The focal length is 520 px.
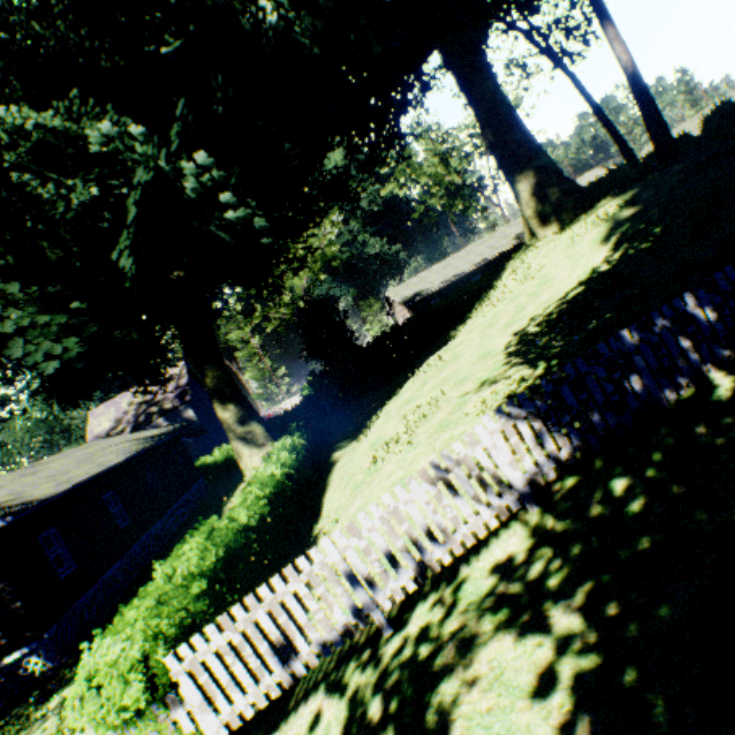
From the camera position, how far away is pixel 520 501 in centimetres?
753

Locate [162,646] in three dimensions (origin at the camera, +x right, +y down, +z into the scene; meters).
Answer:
(-2.62, 3.56, 7.06)

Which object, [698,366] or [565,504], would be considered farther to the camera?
[698,366]

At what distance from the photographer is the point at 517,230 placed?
53577 mm

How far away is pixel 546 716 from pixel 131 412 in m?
57.2

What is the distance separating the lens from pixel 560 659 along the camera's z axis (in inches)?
204

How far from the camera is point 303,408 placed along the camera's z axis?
107ft

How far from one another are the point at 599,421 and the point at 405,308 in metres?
46.4

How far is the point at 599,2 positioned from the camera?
1964 cm

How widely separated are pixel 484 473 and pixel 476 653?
330 cm

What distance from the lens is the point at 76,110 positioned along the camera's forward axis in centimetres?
1322

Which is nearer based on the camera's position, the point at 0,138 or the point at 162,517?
the point at 0,138

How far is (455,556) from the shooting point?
766 cm

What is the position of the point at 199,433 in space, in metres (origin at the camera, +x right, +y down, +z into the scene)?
(-16.18, 6.19, 51.68)

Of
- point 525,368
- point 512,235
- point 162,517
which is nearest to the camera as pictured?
point 525,368

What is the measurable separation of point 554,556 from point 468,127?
210 ft

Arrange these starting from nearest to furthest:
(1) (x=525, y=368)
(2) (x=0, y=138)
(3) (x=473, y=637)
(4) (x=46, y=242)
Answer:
(3) (x=473, y=637) → (1) (x=525, y=368) → (2) (x=0, y=138) → (4) (x=46, y=242)

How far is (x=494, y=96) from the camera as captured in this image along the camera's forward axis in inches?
815

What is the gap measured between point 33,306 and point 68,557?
30.5 ft

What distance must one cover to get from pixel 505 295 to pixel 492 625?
14.8m

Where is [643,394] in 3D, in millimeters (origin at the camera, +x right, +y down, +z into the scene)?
(3925, 359, 7258)

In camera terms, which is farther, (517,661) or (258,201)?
(258,201)

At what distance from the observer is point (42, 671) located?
1653 centimetres
